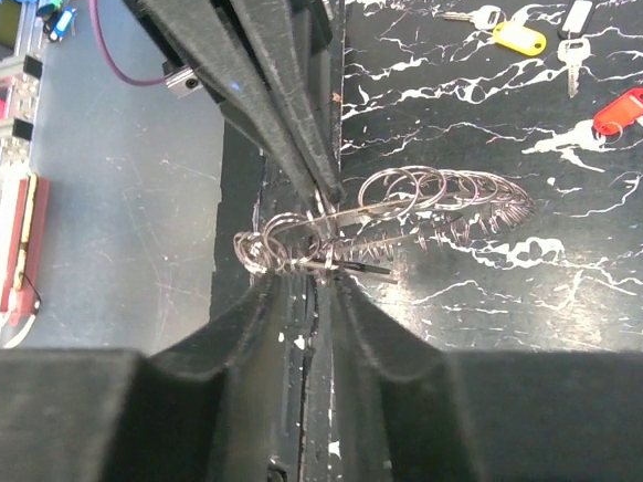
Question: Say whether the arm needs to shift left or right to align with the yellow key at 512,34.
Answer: Right, as far as I can tell.

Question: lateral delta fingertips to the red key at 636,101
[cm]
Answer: It's 27.0 centimeters right.

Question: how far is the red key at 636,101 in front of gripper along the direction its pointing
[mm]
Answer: Around 223 millimeters to go.

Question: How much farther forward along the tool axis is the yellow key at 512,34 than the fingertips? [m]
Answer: Something like 0.312 meters.

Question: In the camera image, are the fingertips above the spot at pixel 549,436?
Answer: Yes.

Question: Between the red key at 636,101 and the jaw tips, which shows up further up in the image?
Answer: The red key at 636,101 is further up in the image.

